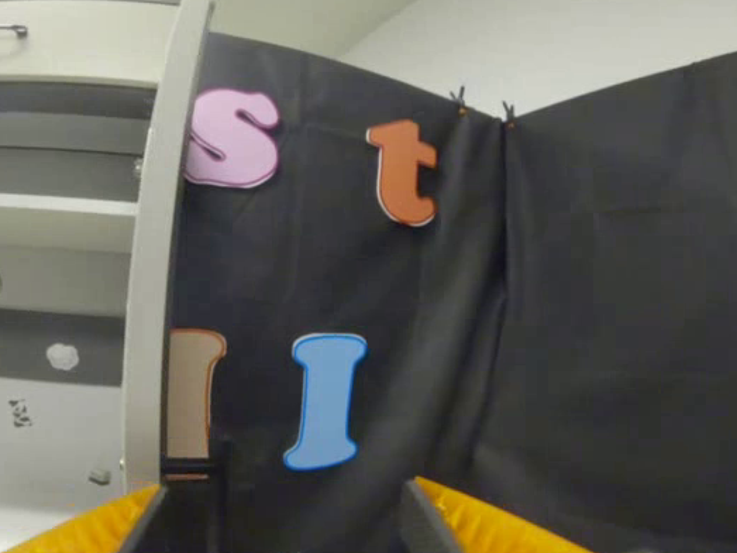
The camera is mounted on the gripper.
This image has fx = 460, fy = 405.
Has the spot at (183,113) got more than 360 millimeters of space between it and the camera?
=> no
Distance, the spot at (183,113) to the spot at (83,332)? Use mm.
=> 533
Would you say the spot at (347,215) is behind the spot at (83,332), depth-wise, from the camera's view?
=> yes
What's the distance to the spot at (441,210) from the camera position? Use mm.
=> 960
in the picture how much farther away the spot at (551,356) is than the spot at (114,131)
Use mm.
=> 387
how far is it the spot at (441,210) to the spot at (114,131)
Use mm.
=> 673
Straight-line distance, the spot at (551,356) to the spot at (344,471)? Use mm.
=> 505
